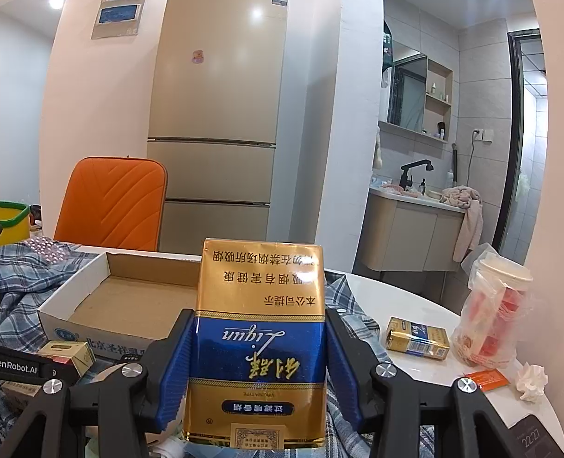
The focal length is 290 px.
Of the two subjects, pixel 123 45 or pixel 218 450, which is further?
pixel 123 45

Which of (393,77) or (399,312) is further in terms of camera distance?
(393,77)

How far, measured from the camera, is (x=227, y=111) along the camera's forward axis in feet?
3.412

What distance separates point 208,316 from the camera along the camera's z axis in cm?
10.3

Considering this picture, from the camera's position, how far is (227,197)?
1133 millimetres

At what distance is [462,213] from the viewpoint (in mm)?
1480

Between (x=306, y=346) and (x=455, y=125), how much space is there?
230.9 centimetres

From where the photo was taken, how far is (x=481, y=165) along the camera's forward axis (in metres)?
1.591

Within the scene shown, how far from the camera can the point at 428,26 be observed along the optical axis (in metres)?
1.547

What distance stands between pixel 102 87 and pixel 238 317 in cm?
180.1

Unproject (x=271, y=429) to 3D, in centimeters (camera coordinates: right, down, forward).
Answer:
(-0.2, 7.3, 8.6)

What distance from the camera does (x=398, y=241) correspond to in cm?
144.4

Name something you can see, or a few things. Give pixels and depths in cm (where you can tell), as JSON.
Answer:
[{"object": "bagged cup", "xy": [492, 318], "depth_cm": 27.0}, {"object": "red pack", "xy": [69, 357], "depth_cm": 17.0}, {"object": "tissue", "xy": [531, 380]}]

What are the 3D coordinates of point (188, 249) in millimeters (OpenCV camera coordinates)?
(-396, 86, 1161)

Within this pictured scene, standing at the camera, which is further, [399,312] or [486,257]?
[399,312]

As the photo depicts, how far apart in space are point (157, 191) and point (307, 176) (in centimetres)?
106.4

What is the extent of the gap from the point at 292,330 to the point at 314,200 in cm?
131.8

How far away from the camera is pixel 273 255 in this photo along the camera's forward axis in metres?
0.118
